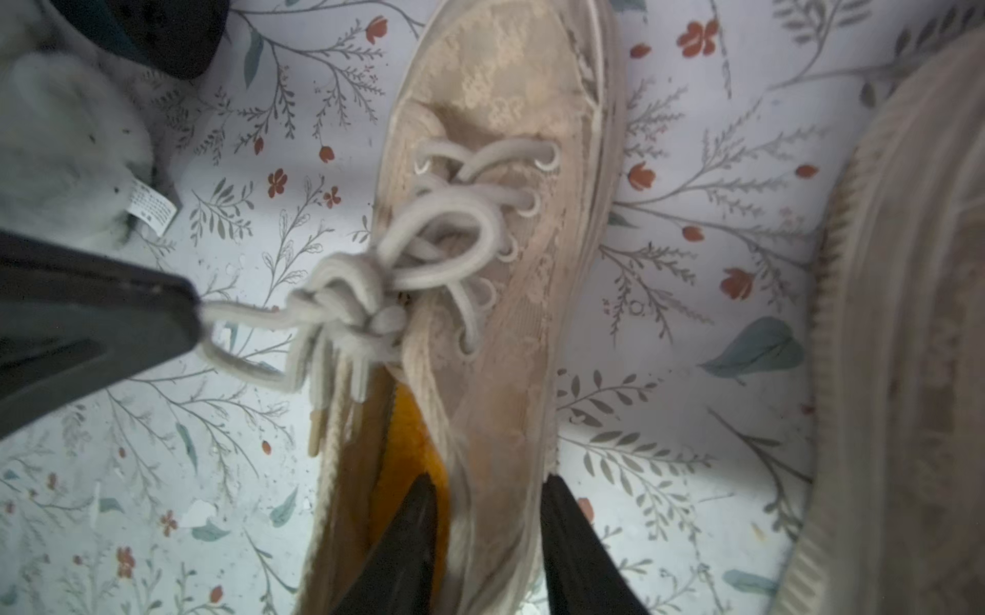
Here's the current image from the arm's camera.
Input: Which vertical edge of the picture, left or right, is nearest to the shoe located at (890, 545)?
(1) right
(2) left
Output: (1) right
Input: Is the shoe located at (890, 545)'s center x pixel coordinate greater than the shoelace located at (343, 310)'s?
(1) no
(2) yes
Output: (2) yes
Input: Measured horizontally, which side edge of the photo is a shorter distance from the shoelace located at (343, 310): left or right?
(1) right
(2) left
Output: (2) left
